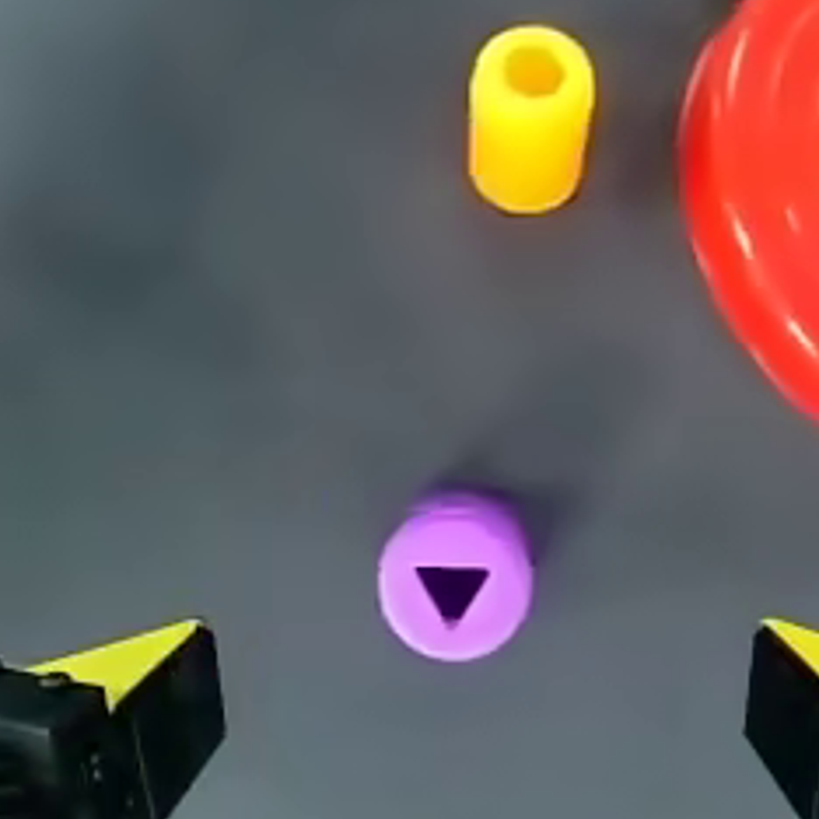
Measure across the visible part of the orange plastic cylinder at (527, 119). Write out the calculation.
Physical size: about 2.7 cm
Edges: (470, 119), (589, 119)
Size in pixels = 589 - 470 = 119 px
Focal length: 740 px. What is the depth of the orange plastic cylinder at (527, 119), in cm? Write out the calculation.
Depth = focal length * physical size / size in pixels = 740 * 2.7 / 119 = 16.8 cm
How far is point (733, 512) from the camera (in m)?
0.20
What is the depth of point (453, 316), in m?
0.20
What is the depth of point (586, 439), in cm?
19.9
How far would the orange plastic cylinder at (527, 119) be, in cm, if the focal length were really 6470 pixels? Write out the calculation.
Depth = focal length * physical size / size in pixels = 6470 * 2.7 / 119 = 146.8 cm
